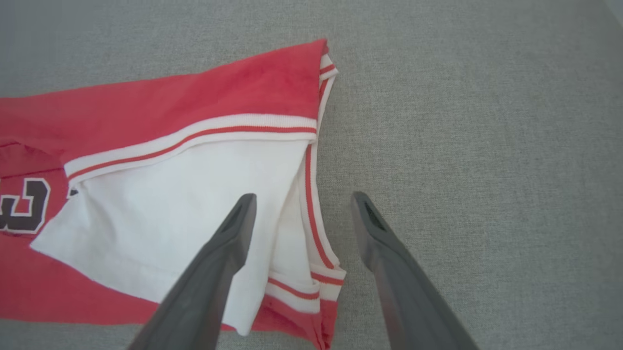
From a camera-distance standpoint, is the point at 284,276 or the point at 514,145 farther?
the point at 514,145

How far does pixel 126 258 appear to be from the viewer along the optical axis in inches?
5.28

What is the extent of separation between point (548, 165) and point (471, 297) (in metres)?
0.102

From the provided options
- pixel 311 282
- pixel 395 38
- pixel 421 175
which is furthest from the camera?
pixel 395 38

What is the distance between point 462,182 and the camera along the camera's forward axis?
0.151m

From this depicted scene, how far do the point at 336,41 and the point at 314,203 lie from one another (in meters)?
0.135

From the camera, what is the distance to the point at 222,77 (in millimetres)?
158

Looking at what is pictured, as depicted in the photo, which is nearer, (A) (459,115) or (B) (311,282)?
(B) (311,282)

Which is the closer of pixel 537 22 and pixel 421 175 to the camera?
pixel 421 175

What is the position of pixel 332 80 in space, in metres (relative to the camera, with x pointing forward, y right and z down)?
(0.171, 0.014, -0.082)

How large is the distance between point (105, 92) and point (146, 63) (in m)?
0.044

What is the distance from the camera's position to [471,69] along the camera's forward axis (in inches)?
6.81

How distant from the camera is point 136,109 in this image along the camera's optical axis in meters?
0.162

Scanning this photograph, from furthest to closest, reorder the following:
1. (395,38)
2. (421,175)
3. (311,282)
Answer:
(395,38) → (421,175) → (311,282)

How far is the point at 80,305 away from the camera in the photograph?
144 millimetres

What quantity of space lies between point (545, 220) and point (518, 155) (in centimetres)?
4.5

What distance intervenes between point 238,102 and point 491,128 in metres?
0.171

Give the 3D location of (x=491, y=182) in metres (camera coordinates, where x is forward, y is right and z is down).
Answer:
(0.150, 0.115, -0.007)

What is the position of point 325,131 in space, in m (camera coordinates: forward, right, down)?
(0.165, 0.009, -0.043)

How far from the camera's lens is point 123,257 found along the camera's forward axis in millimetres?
134

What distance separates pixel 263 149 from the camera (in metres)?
0.145

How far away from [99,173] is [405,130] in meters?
0.202

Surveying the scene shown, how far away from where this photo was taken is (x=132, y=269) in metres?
0.134
